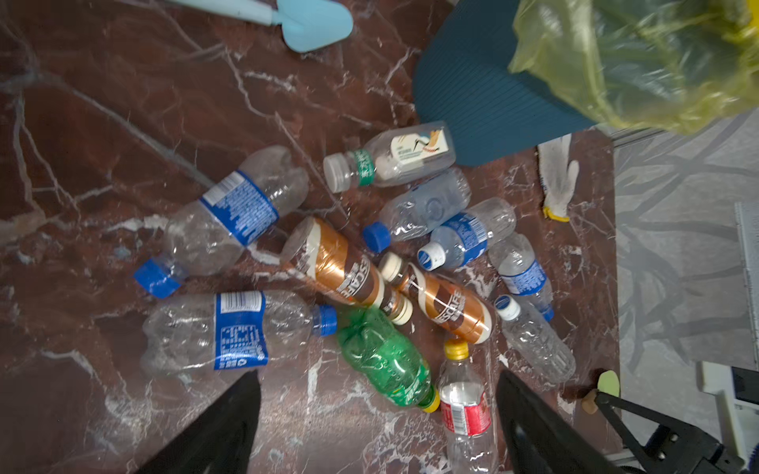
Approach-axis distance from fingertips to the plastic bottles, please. 4.1 inches
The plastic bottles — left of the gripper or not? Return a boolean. true
